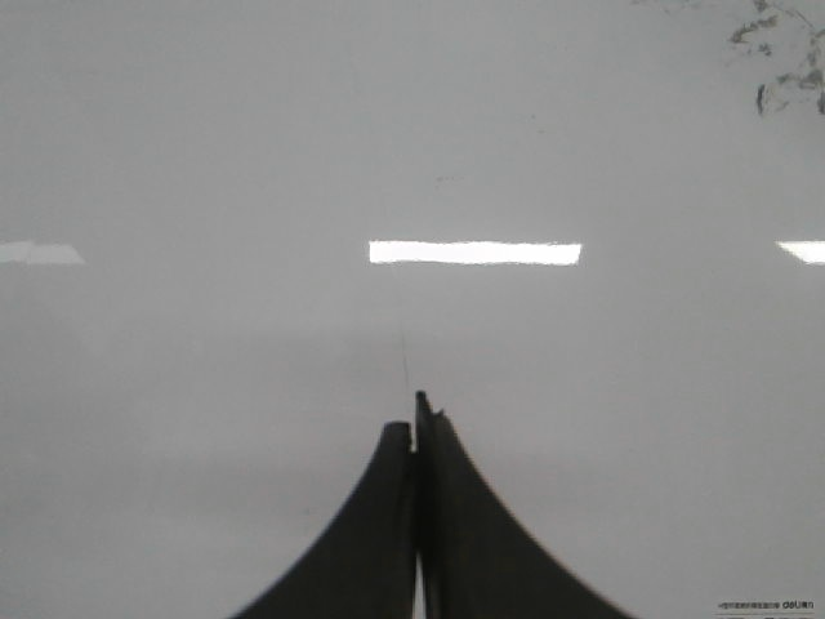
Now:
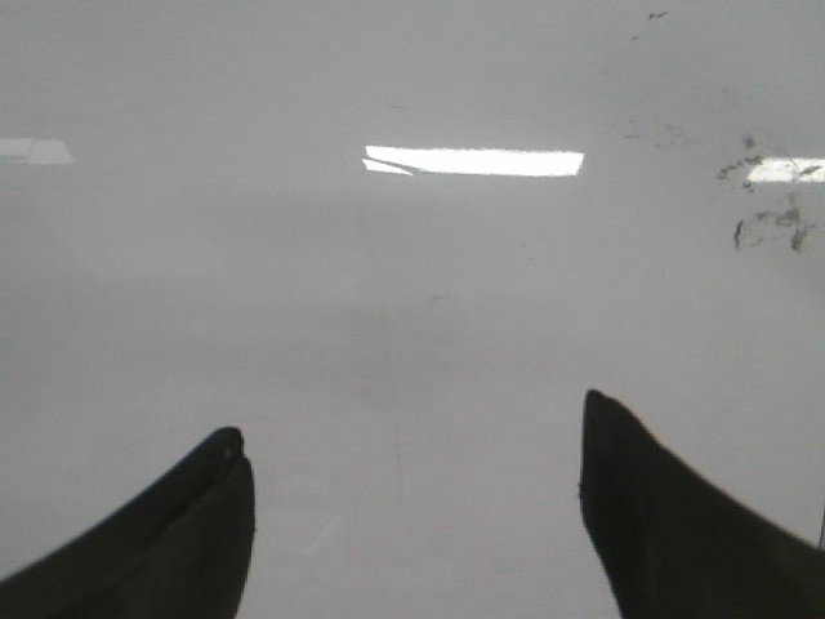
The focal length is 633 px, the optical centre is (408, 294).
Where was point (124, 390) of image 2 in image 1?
[100, 293]
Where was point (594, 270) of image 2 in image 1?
[611, 140]
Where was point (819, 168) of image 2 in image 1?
out of view
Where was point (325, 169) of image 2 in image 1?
[320, 47]
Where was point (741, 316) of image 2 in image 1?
[775, 184]
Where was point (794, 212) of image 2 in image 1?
[817, 73]
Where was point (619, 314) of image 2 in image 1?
[641, 186]
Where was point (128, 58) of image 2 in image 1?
out of view
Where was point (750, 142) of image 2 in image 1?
[762, 5]
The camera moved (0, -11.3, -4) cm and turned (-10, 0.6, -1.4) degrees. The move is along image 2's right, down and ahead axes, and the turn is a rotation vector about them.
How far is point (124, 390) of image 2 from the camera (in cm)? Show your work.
In image 1: (100, 293)
Lens distortion: small
Without the rotation = (100, 293) rotated by (10, -0.6, 1.4) degrees = (88, 173)
Parallax in y = 173 - 390 = -217 px
Pixels from centre = 173 - 294 = -121 px
Depth = (focal length × move down - pixels from centre × move ahead) / parallax = (633 × (-11.3) - (-121) × (-4)) / (-217) = (-7152.9 - 484) / (-217) = -7636.9 / (-217) = 35.2 cm
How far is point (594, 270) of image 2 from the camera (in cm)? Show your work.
In image 1: (611, 140)
Lens distortion: small
Without the rotation = (611, 140) rotated by (10, -0.6, 1.4) degrees = (621, 23)
Parallax in y = 23 - 270 = -247 px
Pixels from centre = 23 - 294 = -271 px
Depth = (focal length × move down - pixels from centre × move ahead) / parallax = (633 × (-11.3) - (-271) × (-4)) / (-247) = (-7152.9 - 1084) / (-247) = -8236.9 / (-247) = 33.3 cm
